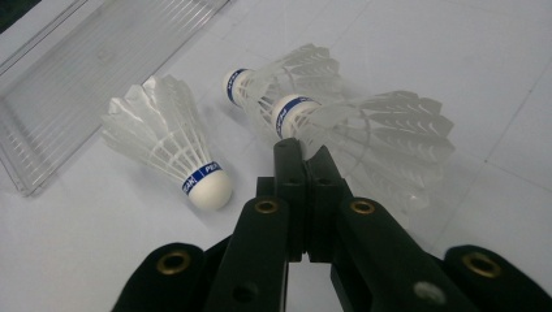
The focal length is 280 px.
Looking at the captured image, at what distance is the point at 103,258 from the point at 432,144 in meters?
0.20

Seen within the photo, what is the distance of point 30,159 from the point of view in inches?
9.40

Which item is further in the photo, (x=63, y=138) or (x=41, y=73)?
(x=41, y=73)

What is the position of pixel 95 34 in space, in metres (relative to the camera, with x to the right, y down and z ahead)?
(-0.190, -0.129, 0.297)

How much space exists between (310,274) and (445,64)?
153mm

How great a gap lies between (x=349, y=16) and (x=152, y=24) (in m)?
0.19

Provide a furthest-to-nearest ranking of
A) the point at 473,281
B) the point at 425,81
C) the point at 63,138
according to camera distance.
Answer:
1. the point at 63,138
2. the point at 425,81
3. the point at 473,281

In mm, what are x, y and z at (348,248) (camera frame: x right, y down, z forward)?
(17, 22, 67)

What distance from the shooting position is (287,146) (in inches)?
4.13

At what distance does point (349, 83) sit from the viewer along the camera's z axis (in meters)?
0.19

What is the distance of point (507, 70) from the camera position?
0.543 ft

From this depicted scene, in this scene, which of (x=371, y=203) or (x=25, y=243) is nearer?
(x=371, y=203)

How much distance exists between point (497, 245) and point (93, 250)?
0.23 meters

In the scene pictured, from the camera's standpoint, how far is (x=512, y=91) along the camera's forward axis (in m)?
0.16

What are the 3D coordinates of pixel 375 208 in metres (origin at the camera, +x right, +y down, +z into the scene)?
(0.026, 0.014, 0.073)

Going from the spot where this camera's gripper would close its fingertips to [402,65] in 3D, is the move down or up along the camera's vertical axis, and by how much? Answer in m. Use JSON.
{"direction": "up", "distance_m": 0.066}

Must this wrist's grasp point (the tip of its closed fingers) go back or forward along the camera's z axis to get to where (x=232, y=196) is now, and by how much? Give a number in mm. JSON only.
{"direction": "forward", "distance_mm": 65}

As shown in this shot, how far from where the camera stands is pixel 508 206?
0.447 feet

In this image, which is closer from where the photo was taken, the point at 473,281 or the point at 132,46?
the point at 473,281

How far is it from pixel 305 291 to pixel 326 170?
0.283 feet

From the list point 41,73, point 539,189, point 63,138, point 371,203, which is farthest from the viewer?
point 41,73

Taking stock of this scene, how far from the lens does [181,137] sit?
0.16m

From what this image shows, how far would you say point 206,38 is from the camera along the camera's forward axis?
0.25 m

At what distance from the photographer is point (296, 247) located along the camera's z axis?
0.08 metres

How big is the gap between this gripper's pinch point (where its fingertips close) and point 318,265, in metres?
0.06

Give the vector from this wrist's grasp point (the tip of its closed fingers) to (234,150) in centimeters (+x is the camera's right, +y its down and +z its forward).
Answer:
(-3.6, -1.0, 7.9)

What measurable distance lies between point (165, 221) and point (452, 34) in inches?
8.83
